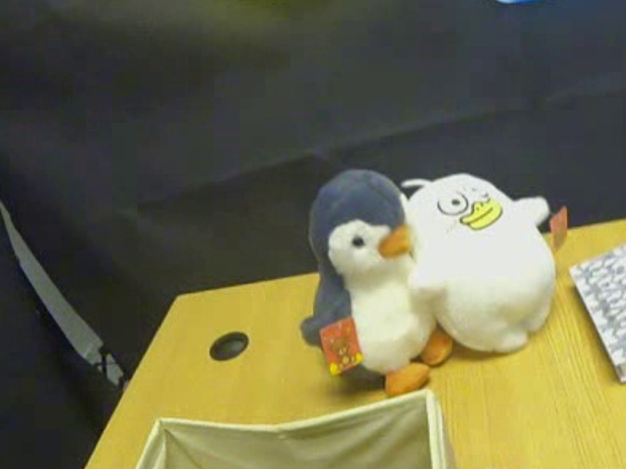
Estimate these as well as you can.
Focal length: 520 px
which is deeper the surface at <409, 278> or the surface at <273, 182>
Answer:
surface at <273, 182>
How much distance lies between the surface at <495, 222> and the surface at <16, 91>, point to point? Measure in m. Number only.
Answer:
0.806
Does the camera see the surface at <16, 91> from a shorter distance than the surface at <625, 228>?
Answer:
No
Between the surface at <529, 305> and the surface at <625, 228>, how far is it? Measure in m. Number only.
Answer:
0.264
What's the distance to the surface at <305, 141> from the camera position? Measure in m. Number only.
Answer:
0.800
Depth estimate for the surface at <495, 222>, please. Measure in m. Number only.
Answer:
0.482
